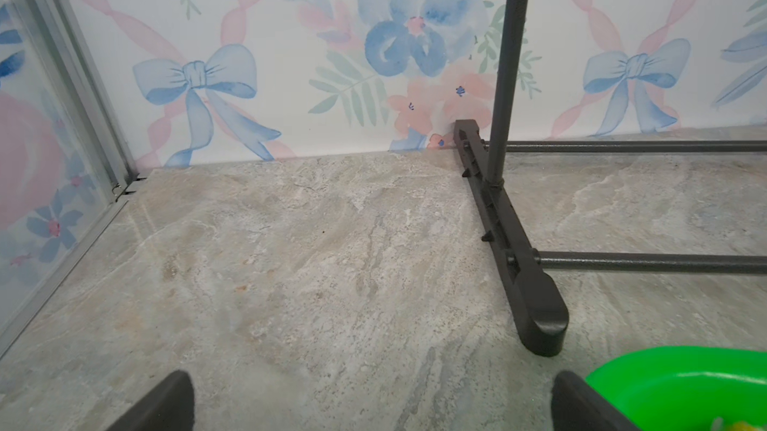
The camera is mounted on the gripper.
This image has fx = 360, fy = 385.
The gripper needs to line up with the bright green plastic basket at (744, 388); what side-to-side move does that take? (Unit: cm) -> 12.4 centimetres right.
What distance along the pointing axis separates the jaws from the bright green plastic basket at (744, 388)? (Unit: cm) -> It's 1.7 centimetres.
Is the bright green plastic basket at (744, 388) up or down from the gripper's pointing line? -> It's down.
